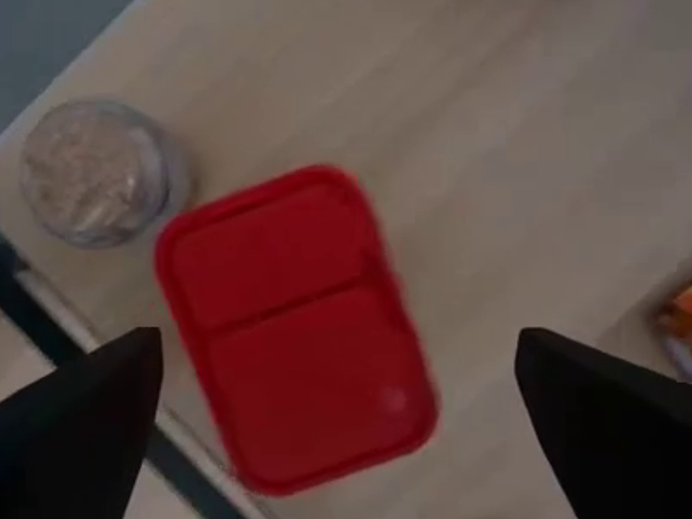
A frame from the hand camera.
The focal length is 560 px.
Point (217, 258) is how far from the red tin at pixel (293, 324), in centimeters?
Approx. 2 cm.
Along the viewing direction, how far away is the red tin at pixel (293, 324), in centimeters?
Approx. 12 cm.
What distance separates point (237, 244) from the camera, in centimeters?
Approx. 12 cm.
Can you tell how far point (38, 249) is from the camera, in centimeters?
Approx. 19 cm.
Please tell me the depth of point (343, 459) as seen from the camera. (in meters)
Approx. 0.12 m.
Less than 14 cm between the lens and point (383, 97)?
No.
